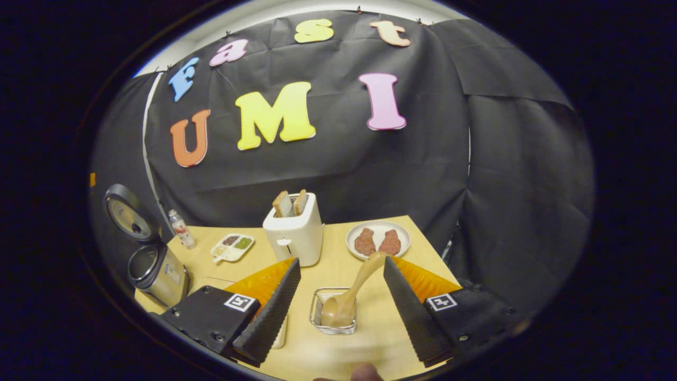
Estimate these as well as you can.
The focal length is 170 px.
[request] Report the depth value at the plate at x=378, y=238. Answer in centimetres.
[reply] Maybe 53.2 cm.
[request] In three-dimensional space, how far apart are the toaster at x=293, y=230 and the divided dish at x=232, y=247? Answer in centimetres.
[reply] approx 33.7 cm
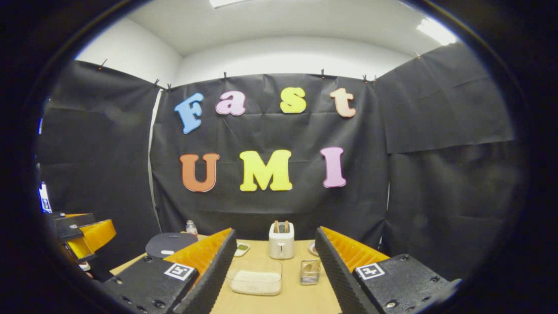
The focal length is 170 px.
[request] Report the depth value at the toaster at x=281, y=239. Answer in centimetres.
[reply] Maybe 68.3 cm.
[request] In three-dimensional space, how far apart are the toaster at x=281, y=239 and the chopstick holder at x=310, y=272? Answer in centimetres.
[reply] approx 24.4 cm
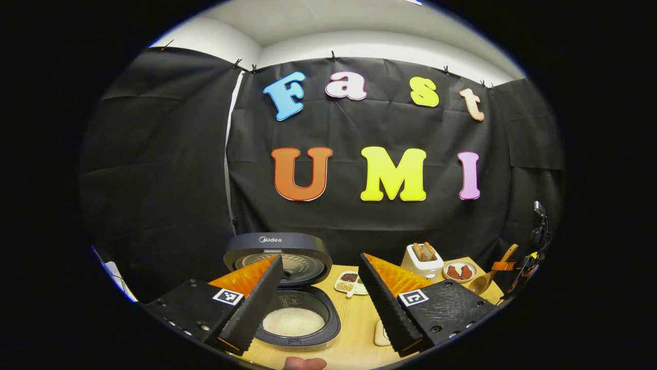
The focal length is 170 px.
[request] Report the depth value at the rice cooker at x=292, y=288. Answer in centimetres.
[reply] Maybe 35.0 cm.
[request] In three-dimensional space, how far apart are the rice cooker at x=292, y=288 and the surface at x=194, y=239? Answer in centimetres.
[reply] approx 58.9 cm
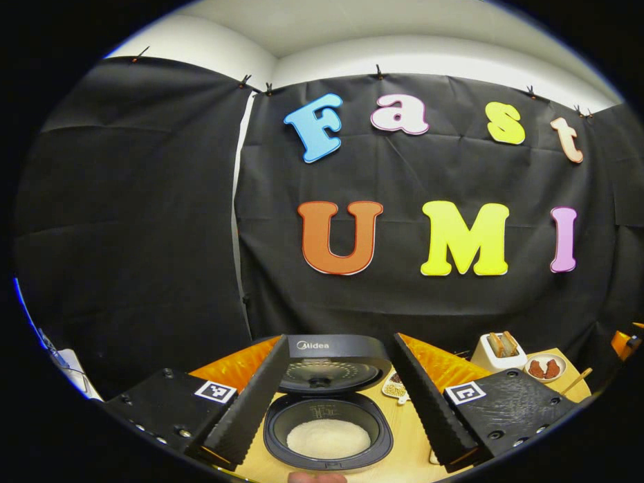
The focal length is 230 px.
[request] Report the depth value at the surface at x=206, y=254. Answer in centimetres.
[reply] Maybe 73.3 cm.
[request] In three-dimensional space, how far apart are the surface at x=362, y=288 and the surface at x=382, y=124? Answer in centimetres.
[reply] approx 70.1 cm
